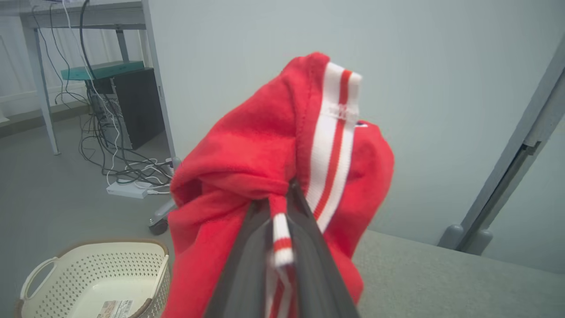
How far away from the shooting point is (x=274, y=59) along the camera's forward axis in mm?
549

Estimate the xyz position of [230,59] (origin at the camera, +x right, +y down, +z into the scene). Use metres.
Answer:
(-0.142, -0.298, 0.590)

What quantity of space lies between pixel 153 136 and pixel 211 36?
4.316 ft

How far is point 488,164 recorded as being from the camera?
48.8 cm

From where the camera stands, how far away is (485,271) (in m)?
0.316

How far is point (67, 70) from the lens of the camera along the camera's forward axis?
104.1cm

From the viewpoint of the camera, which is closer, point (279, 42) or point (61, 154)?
point (279, 42)

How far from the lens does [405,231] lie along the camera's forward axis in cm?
64.6

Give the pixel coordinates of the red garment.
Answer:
(265, 145)

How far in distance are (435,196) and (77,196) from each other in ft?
4.719

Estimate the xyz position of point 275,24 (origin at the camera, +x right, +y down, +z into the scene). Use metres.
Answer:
(-0.015, -0.342, 0.510)

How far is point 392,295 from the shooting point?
0.275m

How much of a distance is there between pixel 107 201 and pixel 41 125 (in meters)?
1.543

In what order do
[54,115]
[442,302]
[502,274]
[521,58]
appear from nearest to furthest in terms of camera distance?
[442,302], [502,274], [521,58], [54,115]

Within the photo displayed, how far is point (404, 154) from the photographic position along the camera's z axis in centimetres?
54.5

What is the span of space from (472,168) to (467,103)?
0.160m

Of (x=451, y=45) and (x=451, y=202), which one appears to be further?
(x=451, y=202)

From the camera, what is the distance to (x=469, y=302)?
26.6 centimetres
